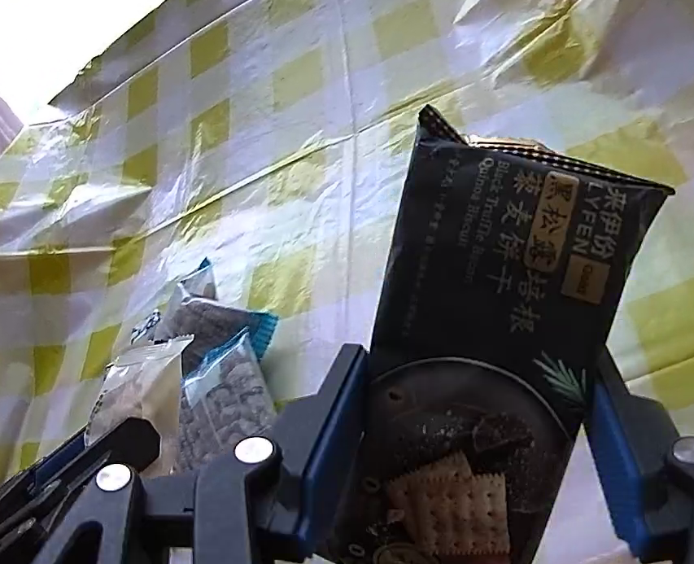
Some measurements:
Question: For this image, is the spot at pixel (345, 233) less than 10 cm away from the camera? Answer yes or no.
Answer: No

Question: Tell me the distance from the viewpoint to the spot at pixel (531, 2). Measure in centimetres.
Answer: Around 29.9 cm

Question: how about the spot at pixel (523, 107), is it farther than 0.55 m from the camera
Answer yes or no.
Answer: No

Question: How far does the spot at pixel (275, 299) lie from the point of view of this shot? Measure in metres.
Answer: Around 0.326 m

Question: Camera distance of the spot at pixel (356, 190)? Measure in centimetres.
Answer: Around 34.3 cm

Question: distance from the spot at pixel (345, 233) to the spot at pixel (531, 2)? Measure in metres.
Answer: Around 0.212 m

